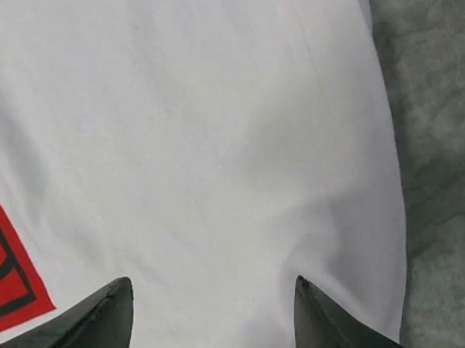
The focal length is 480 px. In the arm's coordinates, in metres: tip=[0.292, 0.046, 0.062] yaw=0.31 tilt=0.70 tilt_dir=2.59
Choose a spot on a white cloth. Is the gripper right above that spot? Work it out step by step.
White cloth: at (168, 109)
Spot straight below the gripper: (278, 237)
Error right in the image ≈ -0.050 m
Error up in the image ≈ 0.047 m
Image right, in the arm's axes = (cos(yaw), sin(yaw)) = (cos(0.31), sin(0.31)) = (0.952, 0.305)
Image up, in the arm's axes = (-sin(yaw), cos(yaw)) = (-0.305, 0.952)
Move = error right × image right + error up × image up = -0.050 × (0.952, 0.305) + 0.047 × (-0.305, 0.952) = (-0.062, 0.029) m
New position = tip + move = (0.292, 0.046) + (-0.062, 0.029) = (0.230, 0.075) m
Distance to move = √((-0.062)² + 0.029²) = 0.068 m
Lined up (within 0.02 m)? 0.068 ≥ 0.02, so no
